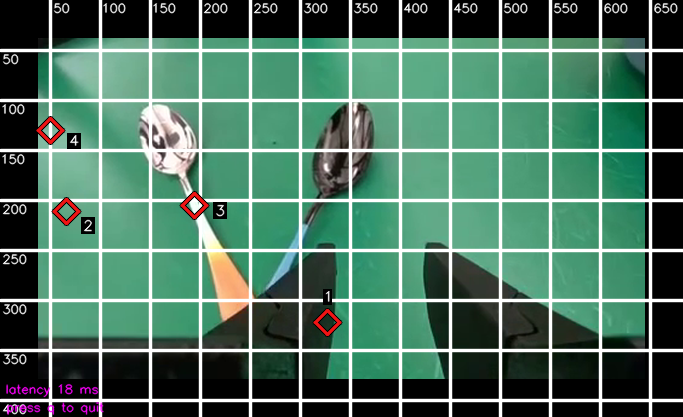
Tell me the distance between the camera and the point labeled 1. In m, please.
In this image, the depth of the point labeled 1 is roughly 0.093 m.
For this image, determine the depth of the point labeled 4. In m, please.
Seen from the camera, the point labeled 4 lies at a depth of 0.384 m.
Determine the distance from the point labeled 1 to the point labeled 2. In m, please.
The distance from the point labeled 1 to the point labeled 2 is 0.319 m.
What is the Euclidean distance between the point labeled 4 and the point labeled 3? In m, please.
Measured in 3D, the distance from the point labeled 4 to the point labeled 3 is 0.223 m.
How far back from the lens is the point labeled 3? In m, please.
From the lens, the point labeled 3 is about 0.284 m away.
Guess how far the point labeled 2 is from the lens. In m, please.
The depth at the point labeled 2 is 0.319 m.
